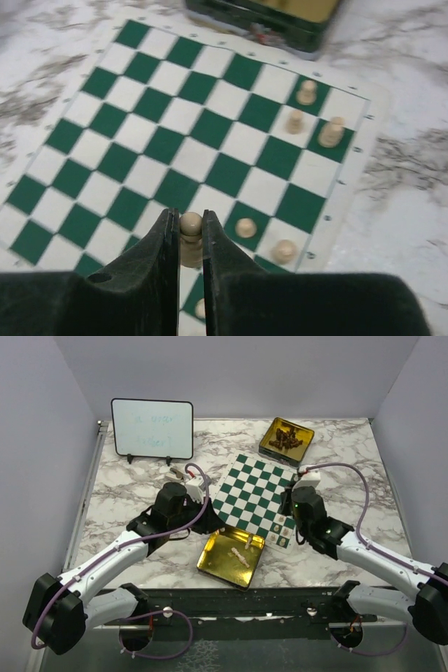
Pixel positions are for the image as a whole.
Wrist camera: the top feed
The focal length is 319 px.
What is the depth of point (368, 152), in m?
0.297
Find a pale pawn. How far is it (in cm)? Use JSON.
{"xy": [190, 227], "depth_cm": 14.4}
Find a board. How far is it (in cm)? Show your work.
Pixel: (184, 124)
Endpoints: (44, 120), (340, 225)
Size in the image = √((340 - 44)² + (225 - 120)²) = 314 px
True size ≈ 33.3 cm
Distance from the camera = focal length × true size / size in the image = 319 × 33.3 / 314 = 33.8 cm
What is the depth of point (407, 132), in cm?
29.8
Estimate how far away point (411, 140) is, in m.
0.295
